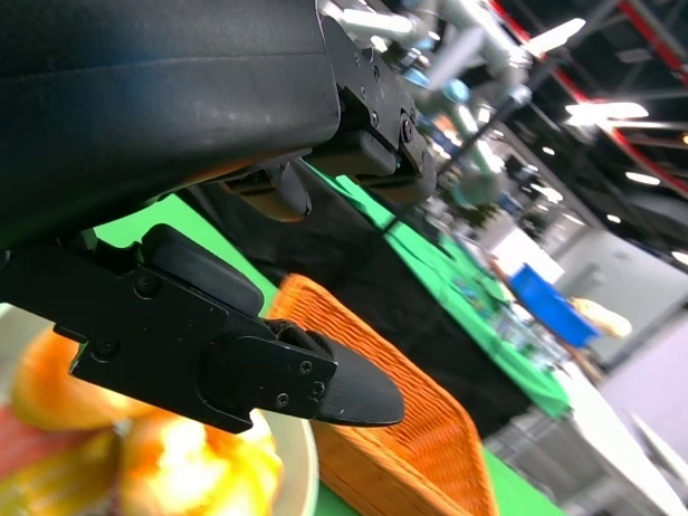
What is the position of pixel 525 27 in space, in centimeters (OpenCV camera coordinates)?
(156.5, -198.9, 370.2)

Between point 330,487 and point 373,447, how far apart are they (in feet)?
0.22

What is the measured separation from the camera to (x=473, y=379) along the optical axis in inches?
42.11

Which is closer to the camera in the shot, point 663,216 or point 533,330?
point 533,330

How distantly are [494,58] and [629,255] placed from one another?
87.1 centimetres

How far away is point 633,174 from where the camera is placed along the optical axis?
13.055ft

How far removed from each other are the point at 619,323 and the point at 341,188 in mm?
783

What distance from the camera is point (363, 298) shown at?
40.18 inches

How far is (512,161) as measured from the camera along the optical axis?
14.566 ft

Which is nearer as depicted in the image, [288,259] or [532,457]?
[288,259]

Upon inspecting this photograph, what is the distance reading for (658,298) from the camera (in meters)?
1.19

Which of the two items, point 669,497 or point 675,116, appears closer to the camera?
point 669,497

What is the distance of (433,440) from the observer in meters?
0.53

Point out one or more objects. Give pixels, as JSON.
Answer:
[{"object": "basket", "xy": [404, 449]}]

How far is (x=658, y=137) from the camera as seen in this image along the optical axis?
135.83 inches

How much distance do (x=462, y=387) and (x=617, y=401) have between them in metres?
2.81

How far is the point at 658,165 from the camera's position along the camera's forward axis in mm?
3756

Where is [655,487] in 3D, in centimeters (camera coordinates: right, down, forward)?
(87.1, 64.4, 120.1)
